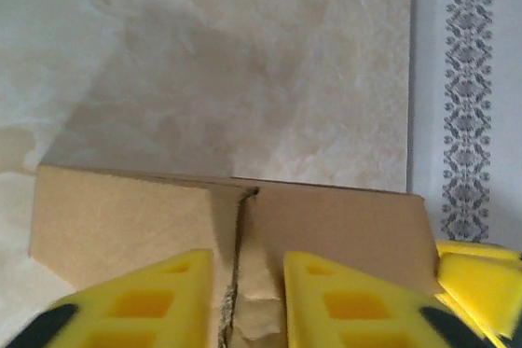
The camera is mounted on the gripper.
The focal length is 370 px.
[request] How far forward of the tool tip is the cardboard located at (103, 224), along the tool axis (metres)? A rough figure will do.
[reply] 0.04 metres
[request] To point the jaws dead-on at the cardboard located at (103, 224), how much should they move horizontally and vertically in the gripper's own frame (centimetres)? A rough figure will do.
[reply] Left 5 centimetres, then down 2 centimetres
